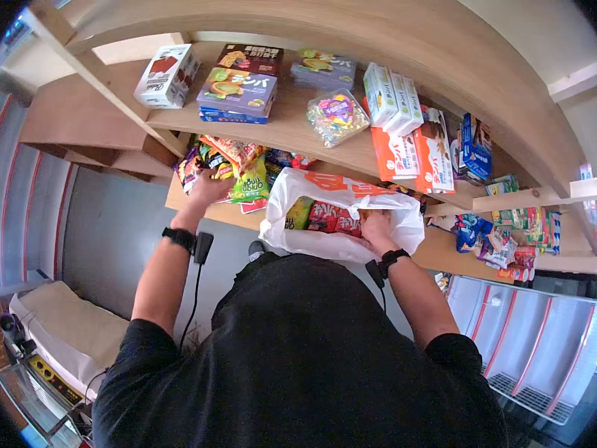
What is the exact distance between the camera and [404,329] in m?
0.489

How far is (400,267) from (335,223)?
0.294m

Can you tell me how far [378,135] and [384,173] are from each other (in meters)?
0.096

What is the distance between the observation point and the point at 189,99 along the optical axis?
1.552 ft

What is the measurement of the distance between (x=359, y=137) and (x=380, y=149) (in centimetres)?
5.9

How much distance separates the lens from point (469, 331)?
5.051 ft

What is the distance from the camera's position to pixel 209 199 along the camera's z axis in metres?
0.492

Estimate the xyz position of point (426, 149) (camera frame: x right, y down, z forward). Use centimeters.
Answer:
(30.3, -17.7, 46.4)

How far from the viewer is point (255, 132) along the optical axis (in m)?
0.475

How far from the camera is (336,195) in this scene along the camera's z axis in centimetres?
57.8

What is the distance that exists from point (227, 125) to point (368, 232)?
1.430 ft

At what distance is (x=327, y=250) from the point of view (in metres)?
0.565

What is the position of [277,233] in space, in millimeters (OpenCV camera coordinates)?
(-50, 24, 544)

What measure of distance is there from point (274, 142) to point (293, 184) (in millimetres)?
103

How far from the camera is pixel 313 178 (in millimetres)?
614

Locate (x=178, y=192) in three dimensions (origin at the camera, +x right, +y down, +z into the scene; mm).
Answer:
(-435, -112, 741)

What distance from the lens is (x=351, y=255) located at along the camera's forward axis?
0.559 meters
